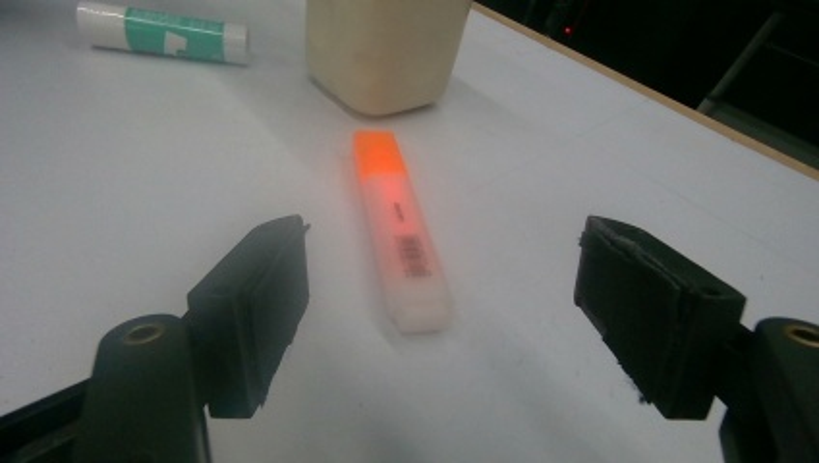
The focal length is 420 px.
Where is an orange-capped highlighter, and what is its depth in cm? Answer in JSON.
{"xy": [416, 290], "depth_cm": 15.7}
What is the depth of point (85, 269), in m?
0.153
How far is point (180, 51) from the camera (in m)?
0.269
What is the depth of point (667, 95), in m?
1.479
